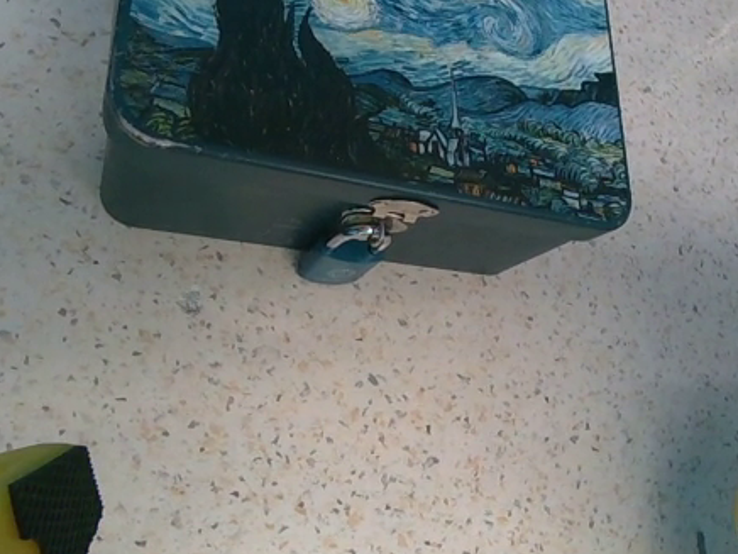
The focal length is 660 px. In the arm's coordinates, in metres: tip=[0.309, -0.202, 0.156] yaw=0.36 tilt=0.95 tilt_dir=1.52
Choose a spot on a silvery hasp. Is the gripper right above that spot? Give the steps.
Silvery hasp: at (390, 216)
Spot straight below the gripper: (198, 486)
Error right in the picture ≈ 0.039 m
Error up in the picture ≈ 0.080 m
Picture right, in the arm's axes = (cos(yaw), sin(yaw)) = (cos(0.36), sin(0.36)) = (0.936, 0.352)
Picture up, in the arm's axes = (-sin(yaw), cos(yaw)) = (-0.352, 0.936)
Move = error right × picture right + error up × picture up = 0.039 × (0.936, 0.352) + 0.080 × (-0.352, 0.936) = (0.008, 0.089) m
Target = tip + move = (0.309, -0.202) + (0.008, 0.089) = (0.317, -0.113) m
Distance to move = √(0.008² + 0.089²) = 0.089 m
Lined up (within 0.02 m)? 0.089 ≥ 0.02, so no
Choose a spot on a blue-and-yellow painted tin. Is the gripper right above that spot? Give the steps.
Blue-and-yellow painted tin: at (369, 21)
Spot straight below the gripper: (198, 486)
Error right in the picture ≈ 0.021 m
Error up in the picture ≈ 0.135 m
Picture right, in the arm's axes = (cos(yaw), sin(yaw)) = (cos(0.36), sin(0.36)) = (0.936, 0.352)
Picture up, in the arm's axes = (-sin(yaw), cos(yaw)) = (-0.352, 0.936)
Move = error right × picture right + error up × picture up = 0.021 × (0.936, 0.352) + 0.135 × (-0.352, 0.936) = (-0.028, 0.134) m
Target = tip + move = (0.309, -0.202) + (-0.028, 0.134) = (0.281, -0.068) m
Distance to move = √((-0.028)² + 0.134²) = 0.137 m
Lined up (within 0.02 m)? 0.137 ≥ 0.02, so no
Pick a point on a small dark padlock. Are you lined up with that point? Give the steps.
Small dark padlock: at (337, 253)
Spot straight below the gripper: (198, 486)
Error right in the picture ≈ 0.033 m
Error up in the picture ≈ 0.076 m
Picture right, in the arm's axes = (cos(yaw), sin(yaw)) = (cos(0.36), sin(0.36)) = (0.936, 0.352)
Picture up, in the arm's axes = (-sin(yaw), cos(yaw)) = (-0.352, 0.936)
Move = error right × picture right + error up × picture up = 0.033 × (0.936, 0.352) + 0.076 × (-0.352, 0.936) = (0.004, 0.083) m
Target = tip + move = (0.309, -0.202) + (0.004, 0.083) = (0.313, -0.119) m
Distance to move = √(0.004² + 0.083²) = 0.083 m
Lined up (within 0.02 m)? 0.083 ≥ 0.02, so no
